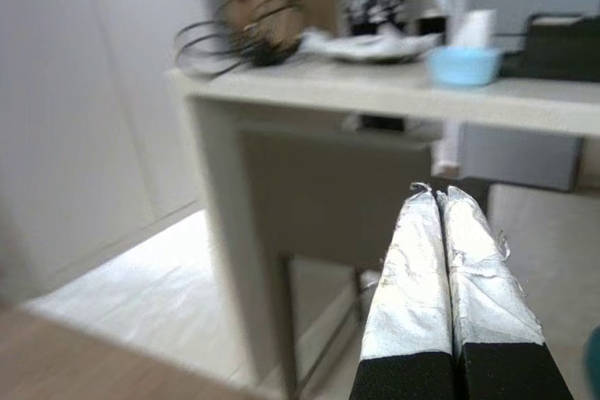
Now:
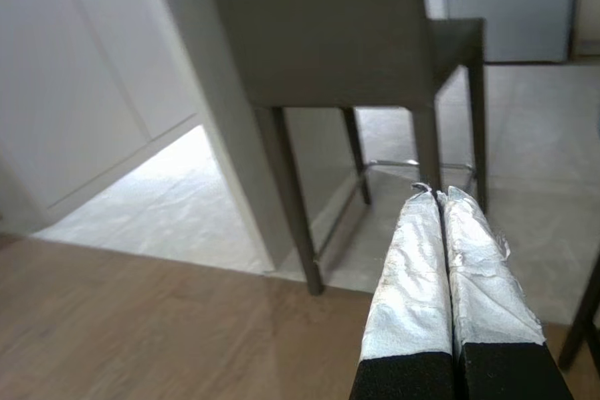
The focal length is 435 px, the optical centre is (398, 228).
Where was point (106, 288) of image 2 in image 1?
[84, 378]
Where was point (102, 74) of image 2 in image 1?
[130, 154]
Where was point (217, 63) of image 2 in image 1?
[237, 194]
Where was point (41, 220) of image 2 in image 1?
[37, 287]
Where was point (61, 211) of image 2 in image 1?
[59, 280]
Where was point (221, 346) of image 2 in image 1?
out of view
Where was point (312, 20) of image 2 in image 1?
[328, 197]
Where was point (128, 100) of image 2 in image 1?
[148, 178]
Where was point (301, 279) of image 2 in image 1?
[281, 399]
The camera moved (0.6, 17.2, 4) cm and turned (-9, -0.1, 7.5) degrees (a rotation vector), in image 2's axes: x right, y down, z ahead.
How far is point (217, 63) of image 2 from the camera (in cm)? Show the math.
Same point in image 1: (237, 194)
Lens distortion: small
Without the rotation = (237, 194) rotated by (9, 0.1, -7.5) degrees = (227, 146)
Shift in y = 146 - 63 = 83 px
Pixels from centre = 146 - 228 = -82 px
Depth = (focal length * move down - pixels from centre * move ahead) / shift = (435 * 17.2 - (-82) * 4) / 83 = (7482 - (-328)) / 83 = 7810 / 83 = 94.1 cm
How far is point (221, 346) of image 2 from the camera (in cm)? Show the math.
Same point in image 1: out of view, so can't triangulate
Depth by eye: about 103.5 cm
